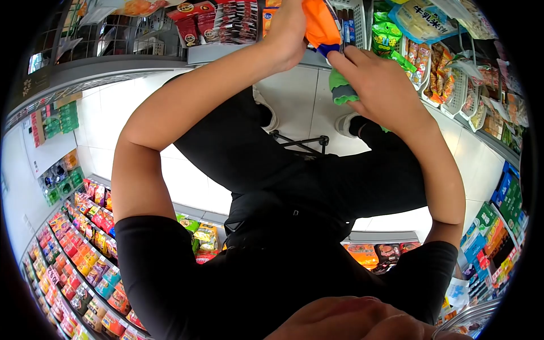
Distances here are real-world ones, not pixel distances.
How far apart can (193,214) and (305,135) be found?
803 mm

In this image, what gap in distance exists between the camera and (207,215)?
3.350 ft

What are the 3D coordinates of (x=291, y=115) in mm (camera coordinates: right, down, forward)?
(101, -241, 708)

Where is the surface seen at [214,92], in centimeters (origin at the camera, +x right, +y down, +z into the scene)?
(-6.5, -9.7, 19.1)

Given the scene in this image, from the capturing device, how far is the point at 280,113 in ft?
2.348

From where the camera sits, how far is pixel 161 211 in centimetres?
17.5

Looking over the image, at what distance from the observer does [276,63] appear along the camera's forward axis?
0.190 m

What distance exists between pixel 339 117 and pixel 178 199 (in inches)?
43.85

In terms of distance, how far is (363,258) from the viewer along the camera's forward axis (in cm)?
75.7

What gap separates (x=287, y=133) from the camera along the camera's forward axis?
2.461ft

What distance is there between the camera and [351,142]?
68.4 centimetres

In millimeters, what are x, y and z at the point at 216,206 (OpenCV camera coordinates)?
(-341, 231, 1126)

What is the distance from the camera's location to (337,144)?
2.312 feet

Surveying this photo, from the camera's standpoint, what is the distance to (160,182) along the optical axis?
0.683 feet
